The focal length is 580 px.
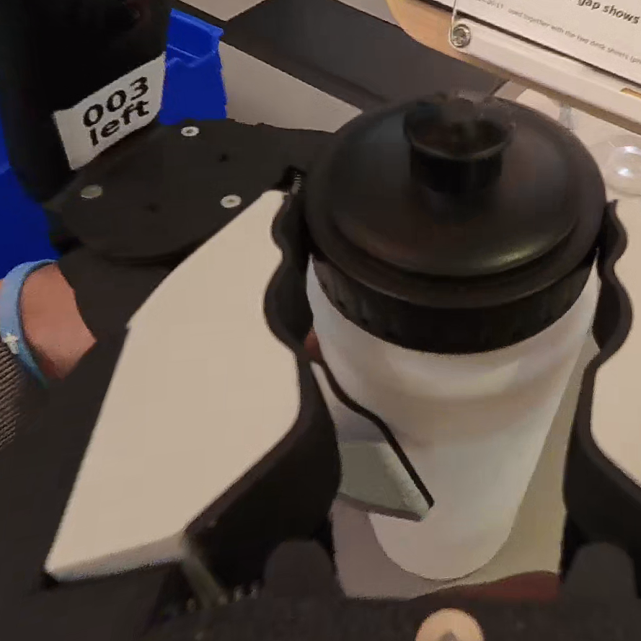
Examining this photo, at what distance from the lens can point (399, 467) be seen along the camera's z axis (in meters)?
0.143

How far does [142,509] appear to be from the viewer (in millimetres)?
73

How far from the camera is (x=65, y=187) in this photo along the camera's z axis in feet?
0.690

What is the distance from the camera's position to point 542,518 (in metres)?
0.277

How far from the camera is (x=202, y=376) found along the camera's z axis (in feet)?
0.285
